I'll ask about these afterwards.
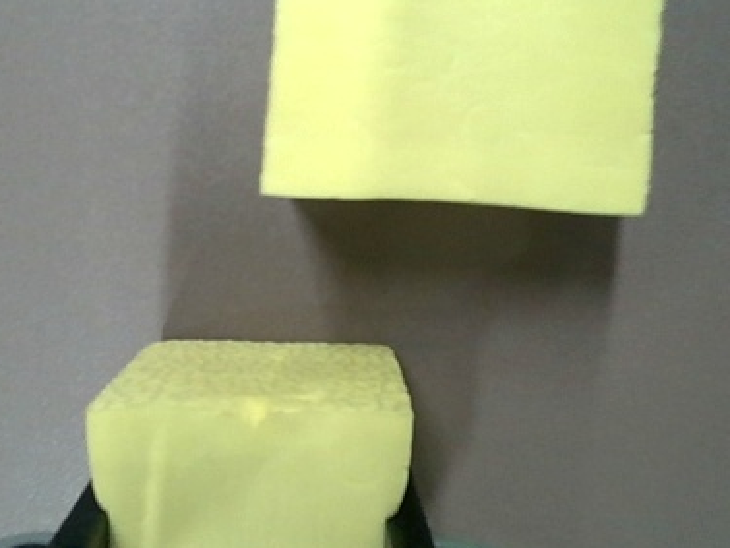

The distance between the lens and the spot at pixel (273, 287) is 18.2 cm.
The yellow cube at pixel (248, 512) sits 13.1 cm from the camera.
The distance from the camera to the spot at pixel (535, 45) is 12.4 cm.
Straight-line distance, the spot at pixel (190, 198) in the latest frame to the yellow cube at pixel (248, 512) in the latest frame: 8.0 cm.
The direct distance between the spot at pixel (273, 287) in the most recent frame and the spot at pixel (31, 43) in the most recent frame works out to 8.4 cm.
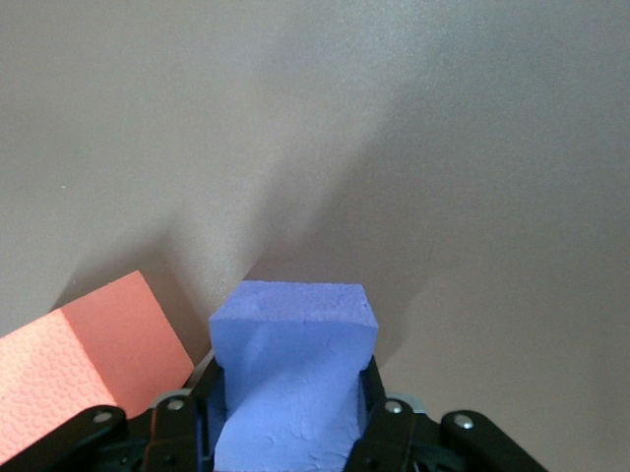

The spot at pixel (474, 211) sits 18.5 cm from the camera.
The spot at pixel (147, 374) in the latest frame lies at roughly 16.5 cm from the camera.
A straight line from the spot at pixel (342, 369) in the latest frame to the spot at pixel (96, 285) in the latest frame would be 13.9 cm long.
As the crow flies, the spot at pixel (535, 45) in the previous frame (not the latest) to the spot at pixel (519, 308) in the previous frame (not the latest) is 7.6 cm.
